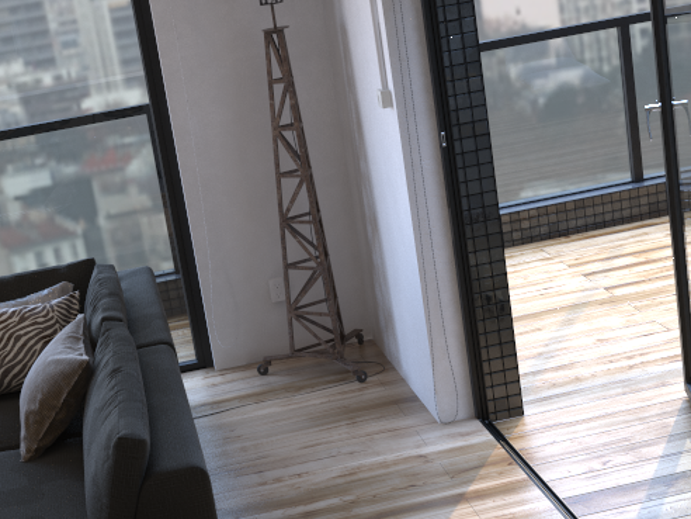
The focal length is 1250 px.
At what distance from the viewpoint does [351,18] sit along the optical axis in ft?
14.9

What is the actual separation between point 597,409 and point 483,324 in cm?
51

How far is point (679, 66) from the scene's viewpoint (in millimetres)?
3882

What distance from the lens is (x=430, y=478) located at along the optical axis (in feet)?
13.4

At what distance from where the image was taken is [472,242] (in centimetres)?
435

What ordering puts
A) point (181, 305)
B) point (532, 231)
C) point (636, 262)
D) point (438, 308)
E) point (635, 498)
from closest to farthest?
point (635, 498) → point (438, 308) → point (181, 305) → point (636, 262) → point (532, 231)

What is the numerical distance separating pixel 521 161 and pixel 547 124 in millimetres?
228

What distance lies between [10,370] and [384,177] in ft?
4.91

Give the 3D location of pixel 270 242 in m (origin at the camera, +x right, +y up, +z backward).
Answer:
(-0.32, 0.07, -5.22)

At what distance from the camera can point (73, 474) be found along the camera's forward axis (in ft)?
11.8

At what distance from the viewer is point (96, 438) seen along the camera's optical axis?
323 cm

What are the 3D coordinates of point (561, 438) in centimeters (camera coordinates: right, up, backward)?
(73, -60, -434)

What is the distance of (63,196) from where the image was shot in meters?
5.06

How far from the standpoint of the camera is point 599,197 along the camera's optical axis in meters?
6.60

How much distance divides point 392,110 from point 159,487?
1719 millimetres

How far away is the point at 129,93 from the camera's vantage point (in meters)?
5.02

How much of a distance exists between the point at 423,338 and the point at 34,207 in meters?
1.73

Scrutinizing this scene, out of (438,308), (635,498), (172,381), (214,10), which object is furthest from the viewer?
(214,10)

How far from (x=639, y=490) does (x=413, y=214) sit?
113 cm

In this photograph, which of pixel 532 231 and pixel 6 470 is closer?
pixel 6 470

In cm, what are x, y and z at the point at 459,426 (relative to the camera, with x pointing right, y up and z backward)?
(40, -58, -445)

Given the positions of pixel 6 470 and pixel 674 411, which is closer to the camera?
pixel 6 470

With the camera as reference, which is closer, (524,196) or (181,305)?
(181,305)
